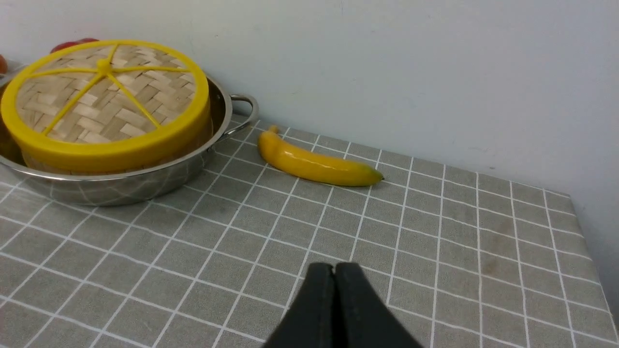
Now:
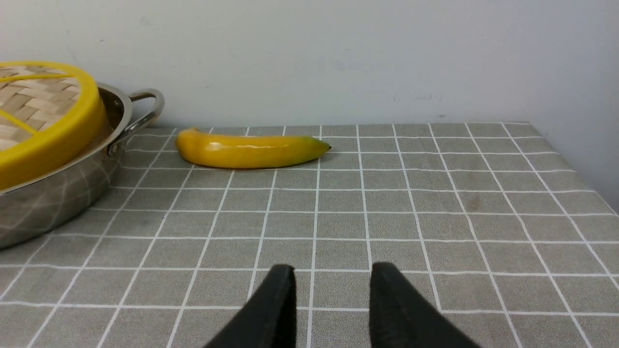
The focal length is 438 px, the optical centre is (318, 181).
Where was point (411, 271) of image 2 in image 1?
[419, 314]
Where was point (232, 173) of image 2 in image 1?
[296, 180]
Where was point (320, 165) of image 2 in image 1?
[370, 192]
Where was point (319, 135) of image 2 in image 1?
[377, 160]
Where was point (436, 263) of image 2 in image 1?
[441, 313]
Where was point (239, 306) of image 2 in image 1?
[281, 304]
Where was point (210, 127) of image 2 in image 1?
[287, 127]
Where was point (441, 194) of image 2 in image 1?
[465, 249]
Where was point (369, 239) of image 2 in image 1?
[393, 276]
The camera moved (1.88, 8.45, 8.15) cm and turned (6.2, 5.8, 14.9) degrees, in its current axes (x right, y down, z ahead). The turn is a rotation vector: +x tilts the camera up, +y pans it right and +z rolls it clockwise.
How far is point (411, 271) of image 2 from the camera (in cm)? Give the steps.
Same point in image 1: (419, 314)
Lens distortion: small
Corrected for the turn = (419, 314) rotated by (-6.2, -5.8, -14.9) degrees = (414, 338)
Shift in y = 338 - 271 = 67 px
Pixels from centre = 338 - 181 = 157 px
Depth = (focal length * move down - pixels from centre * move ahead) / shift = (438 * 8.45 - 157 * 8.15) / 67 = (3701.1 - 1279.55) / 67 = 2421.55 / 67 = 36.1 cm
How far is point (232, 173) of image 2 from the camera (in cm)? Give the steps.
Same point in image 1: (296, 180)
Lens distortion: small
Corrected for the turn = (296, 180) rotated by (-6.2, -5.8, -14.9) degrees = (258, 239)
Shift in y = 239 - 173 = 66 px
Pixels from centre = 239 - 181 = 58 px
Depth = (focal length * move down - pixels from centre * move ahead) / shift = (438 * 8.45 - 58 * 8.15) / 66 = (3701.1 - 472.7) / 66 = 3228.4 / 66 = 48.9 cm
